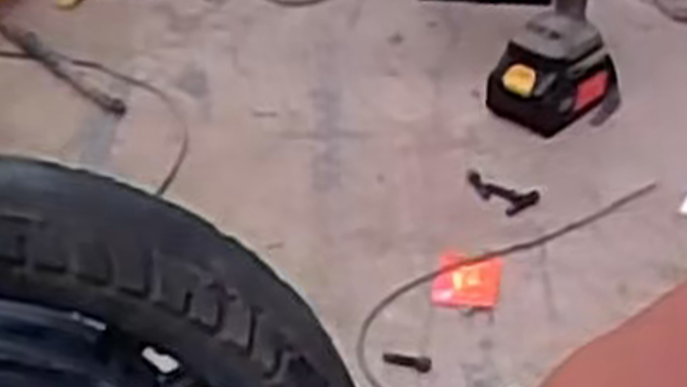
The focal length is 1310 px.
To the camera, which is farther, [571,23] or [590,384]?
[571,23]

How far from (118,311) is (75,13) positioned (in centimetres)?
102.8

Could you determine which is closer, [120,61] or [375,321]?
[375,321]

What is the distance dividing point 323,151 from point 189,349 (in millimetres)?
750

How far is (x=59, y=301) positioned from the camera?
0.543 m

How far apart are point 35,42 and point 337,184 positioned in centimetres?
40.0

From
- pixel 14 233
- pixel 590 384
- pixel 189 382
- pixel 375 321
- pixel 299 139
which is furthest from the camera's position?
pixel 299 139

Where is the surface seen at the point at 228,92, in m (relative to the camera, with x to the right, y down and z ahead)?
(-0.121, -0.106, 1.377)

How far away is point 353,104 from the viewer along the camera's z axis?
138.0 centimetres

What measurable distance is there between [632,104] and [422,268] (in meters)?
0.401

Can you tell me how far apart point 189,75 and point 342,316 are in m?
0.416

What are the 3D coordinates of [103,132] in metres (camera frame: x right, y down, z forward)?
(-0.241, -0.061, 1.316)

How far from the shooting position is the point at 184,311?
0.547 metres

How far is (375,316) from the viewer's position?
1.082m

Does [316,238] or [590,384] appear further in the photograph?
[316,238]

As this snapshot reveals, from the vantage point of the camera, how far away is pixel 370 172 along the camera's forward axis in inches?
50.58

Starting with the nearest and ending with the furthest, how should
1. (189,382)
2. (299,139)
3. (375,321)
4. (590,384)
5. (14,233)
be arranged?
(590,384)
(14,233)
(189,382)
(375,321)
(299,139)

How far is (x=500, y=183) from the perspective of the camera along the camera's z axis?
1255 millimetres

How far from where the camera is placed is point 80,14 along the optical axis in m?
1.510

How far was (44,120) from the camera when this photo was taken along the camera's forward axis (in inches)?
52.18

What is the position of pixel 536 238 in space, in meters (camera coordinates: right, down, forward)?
(0.174, 0.040, 1.185)

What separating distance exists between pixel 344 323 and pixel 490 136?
0.326 m

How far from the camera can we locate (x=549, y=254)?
3.823ft
